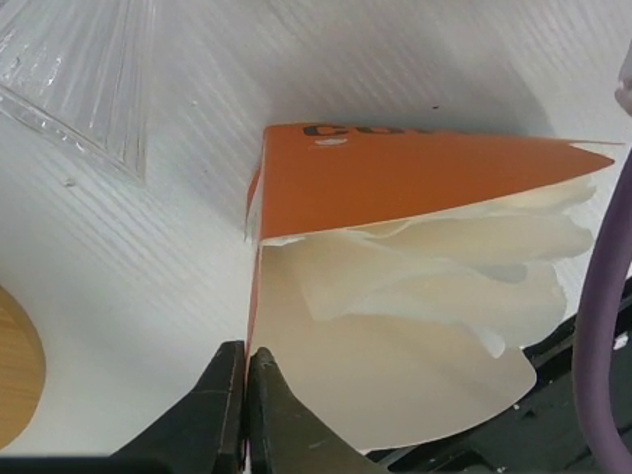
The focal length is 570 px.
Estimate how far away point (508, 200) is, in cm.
22.6
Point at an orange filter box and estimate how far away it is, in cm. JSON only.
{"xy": [410, 244], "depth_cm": 22.8}
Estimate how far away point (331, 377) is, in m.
0.221
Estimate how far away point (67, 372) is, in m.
0.285
